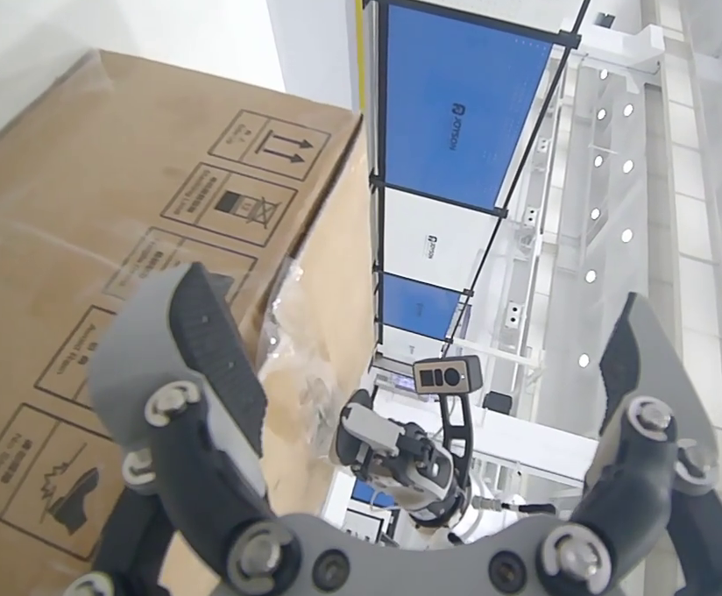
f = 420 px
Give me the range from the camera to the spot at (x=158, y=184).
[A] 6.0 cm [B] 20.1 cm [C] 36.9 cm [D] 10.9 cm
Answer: [B]
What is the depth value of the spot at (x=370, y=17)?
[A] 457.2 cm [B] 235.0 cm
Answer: [B]
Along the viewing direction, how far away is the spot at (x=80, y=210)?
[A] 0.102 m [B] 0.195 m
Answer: [B]
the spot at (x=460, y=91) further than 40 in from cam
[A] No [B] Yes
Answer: [B]
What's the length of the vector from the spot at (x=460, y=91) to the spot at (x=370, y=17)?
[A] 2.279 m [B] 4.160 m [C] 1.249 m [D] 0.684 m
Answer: [D]
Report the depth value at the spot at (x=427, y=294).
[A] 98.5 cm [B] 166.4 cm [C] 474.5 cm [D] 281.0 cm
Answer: [C]
